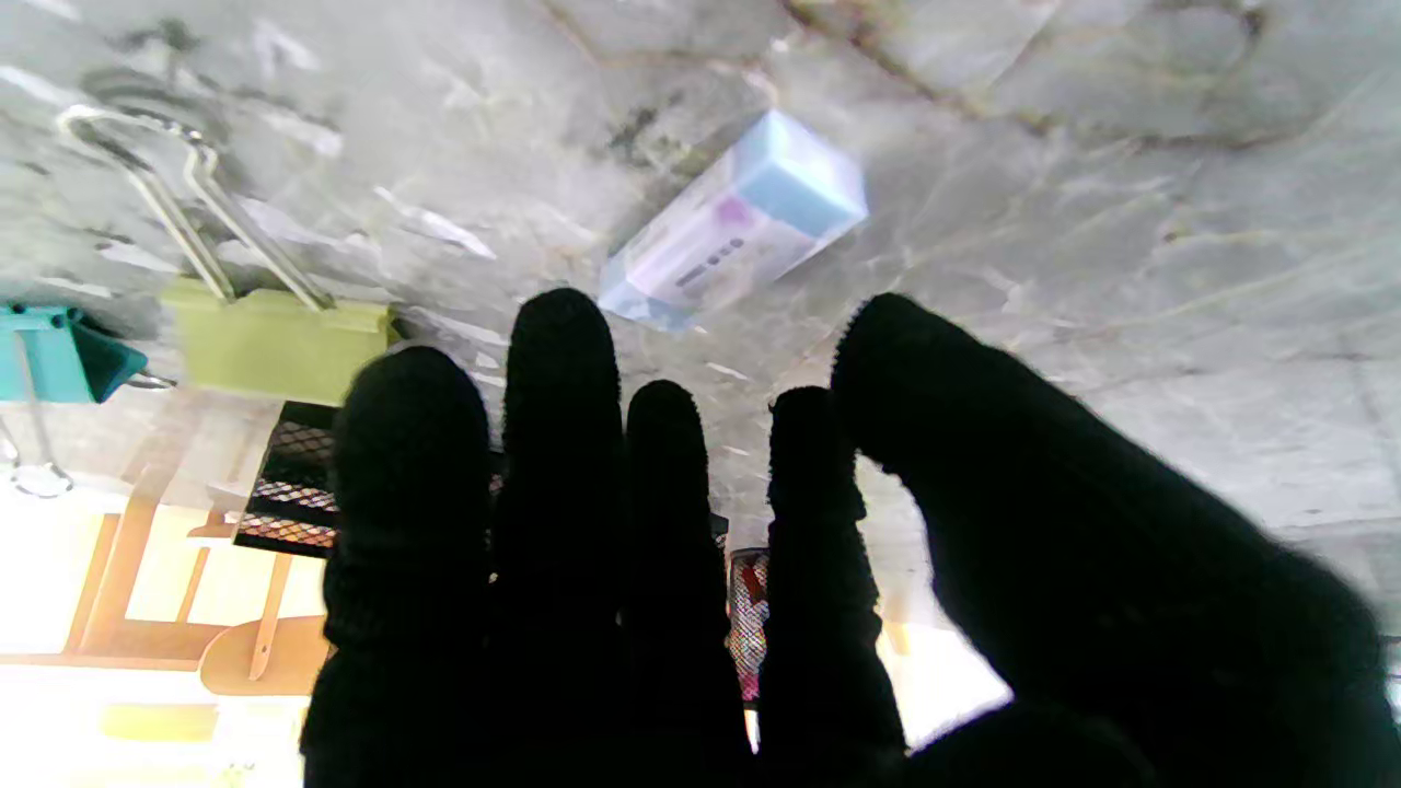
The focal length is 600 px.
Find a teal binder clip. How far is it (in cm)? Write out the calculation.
Pixel: (84, 362)
Edge pixels: (72, 401), (74, 308)
Apparent size = sqrt((74 - 72)**2 + (401 - 308)**2) = 93 px
True size ~ 2.6 cm
Depth = focal length * true size / apparent size = 600 * 2.6 / 93 = 16.8 cm
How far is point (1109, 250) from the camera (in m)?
0.108
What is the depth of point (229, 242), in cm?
12.5
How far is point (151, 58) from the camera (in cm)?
8.6
